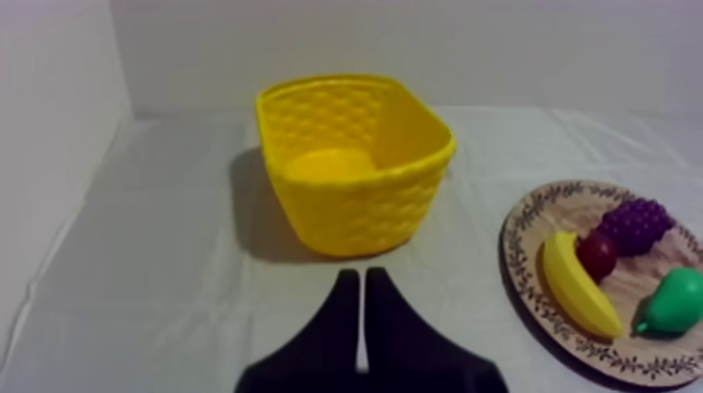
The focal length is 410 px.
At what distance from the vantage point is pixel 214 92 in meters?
0.66

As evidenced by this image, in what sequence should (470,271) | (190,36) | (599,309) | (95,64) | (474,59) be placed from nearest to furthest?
(599,309) → (470,271) → (95,64) → (190,36) → (474,59)

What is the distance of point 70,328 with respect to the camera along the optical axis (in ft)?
1.09

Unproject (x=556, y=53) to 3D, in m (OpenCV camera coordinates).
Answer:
(0.388, -0.277, 0.661)

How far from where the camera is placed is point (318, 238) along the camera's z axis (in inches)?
15.70

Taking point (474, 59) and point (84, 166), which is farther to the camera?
point (474, 59)

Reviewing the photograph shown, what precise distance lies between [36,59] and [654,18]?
3.529ft

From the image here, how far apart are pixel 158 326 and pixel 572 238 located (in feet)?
1.47

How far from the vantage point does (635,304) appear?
359mm

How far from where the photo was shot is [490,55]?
662 mm

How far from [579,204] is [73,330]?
2.063 feet

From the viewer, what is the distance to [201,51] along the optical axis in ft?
2.02

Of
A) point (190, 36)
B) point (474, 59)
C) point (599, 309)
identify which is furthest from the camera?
point (474, 59)

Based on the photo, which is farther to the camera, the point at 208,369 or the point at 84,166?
the point at 84,166

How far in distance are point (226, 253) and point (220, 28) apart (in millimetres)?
389

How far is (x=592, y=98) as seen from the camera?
71.6 centimetres

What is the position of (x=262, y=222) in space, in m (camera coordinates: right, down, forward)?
(-0.104, 0.026, 0.467)

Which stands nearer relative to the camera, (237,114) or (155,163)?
(155,163)

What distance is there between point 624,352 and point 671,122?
2.418 ft

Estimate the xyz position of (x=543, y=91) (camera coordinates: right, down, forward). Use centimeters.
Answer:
(37.4, -21.1, 70.4)

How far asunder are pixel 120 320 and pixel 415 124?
1.295 feet

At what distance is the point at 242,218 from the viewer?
0.47 m

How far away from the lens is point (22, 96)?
0.35 metres
